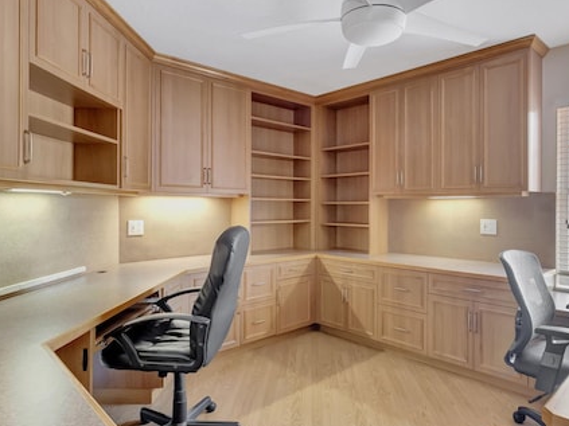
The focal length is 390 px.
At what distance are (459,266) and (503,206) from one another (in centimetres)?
66

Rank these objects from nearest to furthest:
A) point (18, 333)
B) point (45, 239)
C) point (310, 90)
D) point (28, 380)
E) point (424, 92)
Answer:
point (28, 380)
point (18, 333)
point (45, 239)
point (424, 92)
point (310, 90)

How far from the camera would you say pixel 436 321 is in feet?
9.83

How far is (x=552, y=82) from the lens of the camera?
2.81 meters

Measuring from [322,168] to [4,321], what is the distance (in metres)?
3.22

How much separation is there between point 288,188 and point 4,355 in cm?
336

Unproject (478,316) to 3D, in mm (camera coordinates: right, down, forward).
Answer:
(1409, 749, 2745)

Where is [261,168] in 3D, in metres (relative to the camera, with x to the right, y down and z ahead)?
(-0.23, -0.48, 4.19)

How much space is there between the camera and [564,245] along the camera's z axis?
284 cm

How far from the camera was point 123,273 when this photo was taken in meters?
2.80

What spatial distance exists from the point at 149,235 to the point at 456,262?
2668mm

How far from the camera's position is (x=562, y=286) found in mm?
2753

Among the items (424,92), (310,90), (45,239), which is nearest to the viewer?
(45,239)

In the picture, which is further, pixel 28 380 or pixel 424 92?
pixel 424 92

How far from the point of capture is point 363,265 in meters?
3.51

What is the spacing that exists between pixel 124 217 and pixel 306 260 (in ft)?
5.55

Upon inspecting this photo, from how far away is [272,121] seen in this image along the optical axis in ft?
12.9

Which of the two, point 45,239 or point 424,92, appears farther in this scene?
point 424,92

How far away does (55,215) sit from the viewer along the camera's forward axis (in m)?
2.55

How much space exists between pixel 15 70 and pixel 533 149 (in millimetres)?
3175

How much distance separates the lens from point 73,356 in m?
1.68

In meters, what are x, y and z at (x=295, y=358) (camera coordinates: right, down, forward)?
(0.10, 1.23, 3.32)

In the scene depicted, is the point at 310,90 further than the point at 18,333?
Yes
